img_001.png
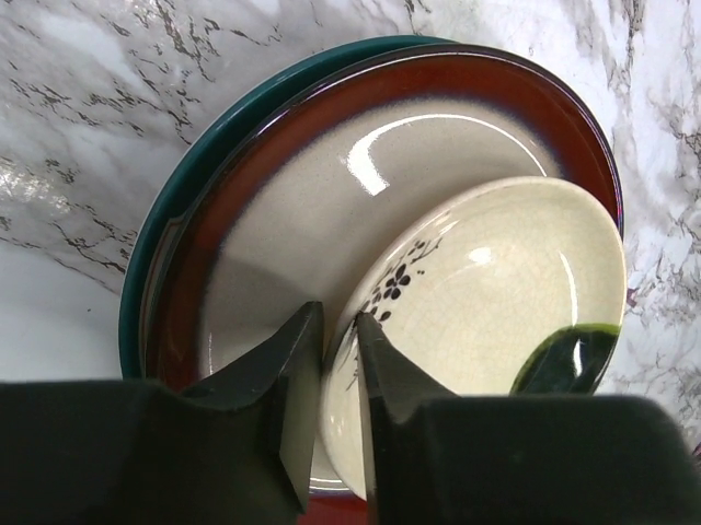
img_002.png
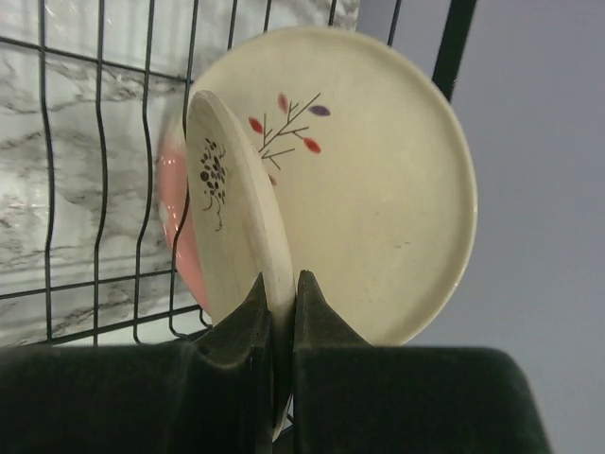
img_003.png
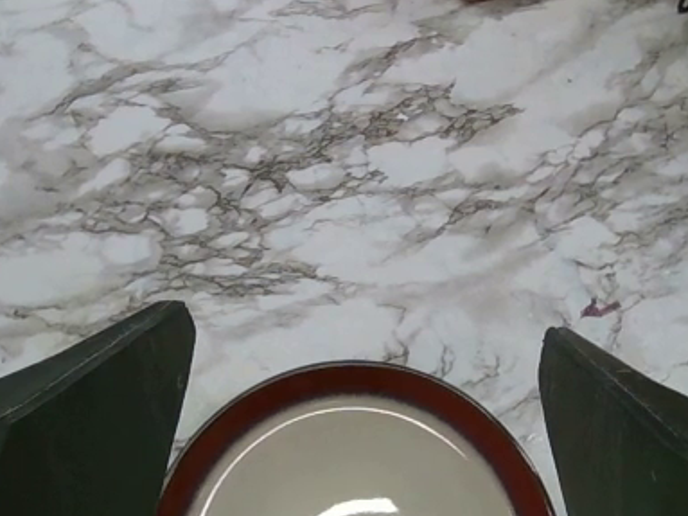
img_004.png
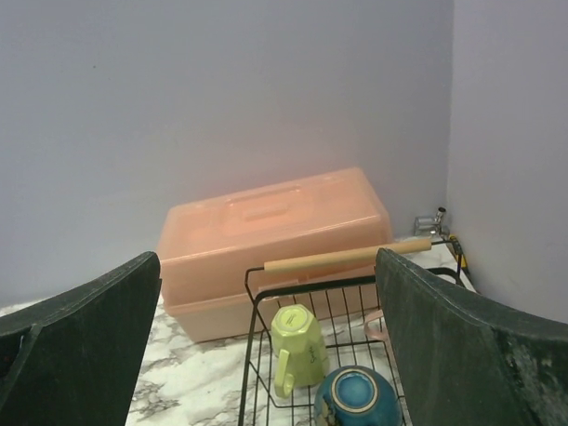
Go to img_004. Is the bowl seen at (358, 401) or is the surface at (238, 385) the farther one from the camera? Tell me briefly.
The surface at (238, 385), I'd say.

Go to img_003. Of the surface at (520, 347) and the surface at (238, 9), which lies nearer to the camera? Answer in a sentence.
I'd say the surface at (520, 347).

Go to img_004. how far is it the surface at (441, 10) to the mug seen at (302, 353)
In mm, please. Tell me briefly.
Roughly 598 mm.

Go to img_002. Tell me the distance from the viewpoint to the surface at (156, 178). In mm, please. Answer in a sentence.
It's roughly 265 mm from the lens.

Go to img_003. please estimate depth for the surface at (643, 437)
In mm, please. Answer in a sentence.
It's roughly 94 mm from the lens.

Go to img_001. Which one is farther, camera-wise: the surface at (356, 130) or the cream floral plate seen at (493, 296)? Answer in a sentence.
The cream floral plate seen at (493, 296) lies farther out.

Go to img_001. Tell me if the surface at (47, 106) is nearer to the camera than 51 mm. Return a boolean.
False

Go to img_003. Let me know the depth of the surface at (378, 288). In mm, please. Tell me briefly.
Approximately 448 mm.

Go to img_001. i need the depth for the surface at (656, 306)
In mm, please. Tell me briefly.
Roughly 337 mm from the viewpoint.

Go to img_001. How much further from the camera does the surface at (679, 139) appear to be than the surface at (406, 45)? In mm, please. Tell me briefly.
About 133 mm.

